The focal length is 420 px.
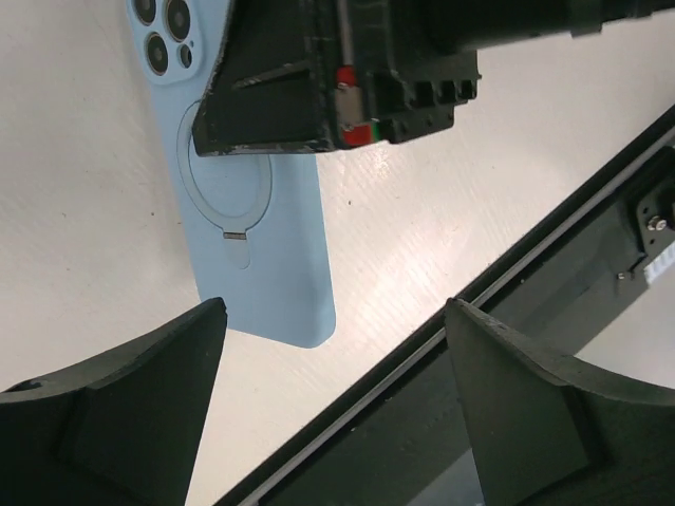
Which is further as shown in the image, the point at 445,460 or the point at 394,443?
the point at 445,460

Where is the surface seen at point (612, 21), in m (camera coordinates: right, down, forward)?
(0.060, -0.051, 0.090)

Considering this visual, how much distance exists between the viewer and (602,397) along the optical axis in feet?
0.201

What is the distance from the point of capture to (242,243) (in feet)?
0.600

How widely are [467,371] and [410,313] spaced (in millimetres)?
198

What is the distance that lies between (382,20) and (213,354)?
10.9 cm

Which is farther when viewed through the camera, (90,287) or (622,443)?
(90,287)

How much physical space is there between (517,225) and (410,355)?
0.135 metres

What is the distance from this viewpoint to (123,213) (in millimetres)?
221

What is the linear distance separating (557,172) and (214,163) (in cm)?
26.9

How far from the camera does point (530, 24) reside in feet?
0.309

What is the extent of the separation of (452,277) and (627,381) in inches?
9.80

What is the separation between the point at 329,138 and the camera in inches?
4.53

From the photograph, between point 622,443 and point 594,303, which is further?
point 594,303

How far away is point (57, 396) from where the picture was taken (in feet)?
0.211

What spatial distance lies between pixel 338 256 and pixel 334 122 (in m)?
0.171

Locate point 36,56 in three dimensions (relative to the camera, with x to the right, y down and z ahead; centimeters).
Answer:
(-13.4, -8.7, 18.5)

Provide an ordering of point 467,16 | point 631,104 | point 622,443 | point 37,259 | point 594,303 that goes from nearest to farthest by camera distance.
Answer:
point 622,443 < point 467,16 < point 37,259 < point 631,104 < point 594,303

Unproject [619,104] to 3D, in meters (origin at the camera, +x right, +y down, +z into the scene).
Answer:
(0.221, -0.116, 0.322)

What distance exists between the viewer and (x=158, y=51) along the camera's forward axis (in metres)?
0.179

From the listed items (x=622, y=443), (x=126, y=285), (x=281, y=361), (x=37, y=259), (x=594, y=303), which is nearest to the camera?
(x=622, y=443)

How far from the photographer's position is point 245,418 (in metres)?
0.299

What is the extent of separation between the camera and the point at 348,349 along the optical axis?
0.310 metres
